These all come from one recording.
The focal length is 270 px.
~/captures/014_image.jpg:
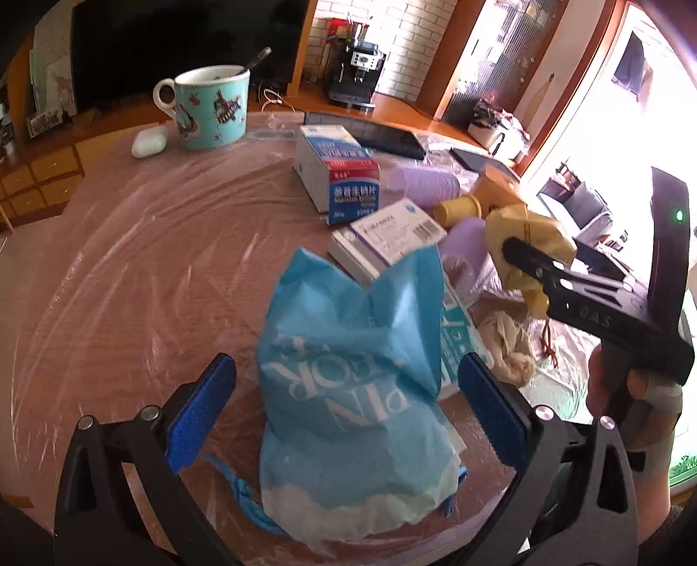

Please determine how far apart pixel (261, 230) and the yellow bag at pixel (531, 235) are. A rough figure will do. 195 mm.
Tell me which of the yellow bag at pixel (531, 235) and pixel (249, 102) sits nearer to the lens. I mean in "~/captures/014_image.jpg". The yellow bag at pixel (531, 235).
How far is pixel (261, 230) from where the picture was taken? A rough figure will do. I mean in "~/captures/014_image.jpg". 189 mm.
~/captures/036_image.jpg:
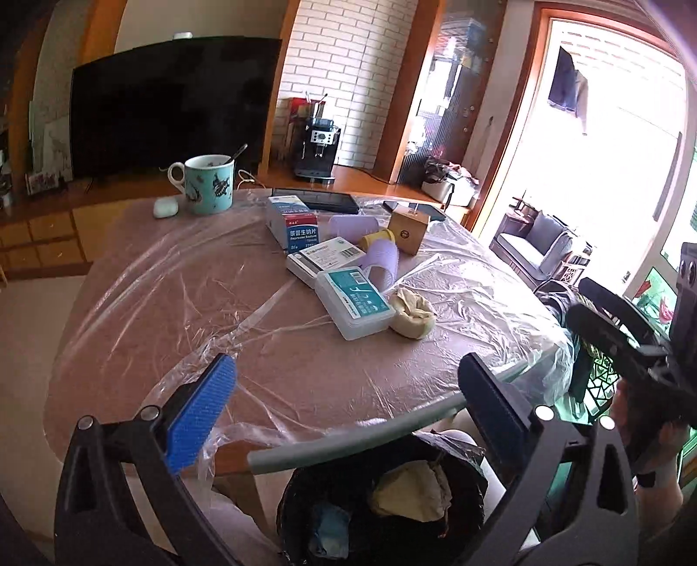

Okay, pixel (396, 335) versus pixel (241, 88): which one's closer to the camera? Pixel (396, 335).
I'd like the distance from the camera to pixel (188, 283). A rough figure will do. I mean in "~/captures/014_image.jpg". 151 mm.
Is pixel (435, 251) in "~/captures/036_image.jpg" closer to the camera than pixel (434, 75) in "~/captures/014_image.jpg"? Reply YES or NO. YES.
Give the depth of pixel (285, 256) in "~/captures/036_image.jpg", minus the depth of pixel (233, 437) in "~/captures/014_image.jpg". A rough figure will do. 221 mm.
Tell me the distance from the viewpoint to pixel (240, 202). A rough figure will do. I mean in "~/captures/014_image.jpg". 200 mm.
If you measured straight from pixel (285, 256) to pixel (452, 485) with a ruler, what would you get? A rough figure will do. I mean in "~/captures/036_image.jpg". 372 mm.
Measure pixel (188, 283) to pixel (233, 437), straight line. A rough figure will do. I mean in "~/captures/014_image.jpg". 98 mm.
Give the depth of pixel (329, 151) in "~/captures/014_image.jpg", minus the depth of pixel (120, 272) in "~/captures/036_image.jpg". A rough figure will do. -44 mm.
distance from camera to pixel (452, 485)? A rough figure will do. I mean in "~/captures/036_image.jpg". 251 mm.
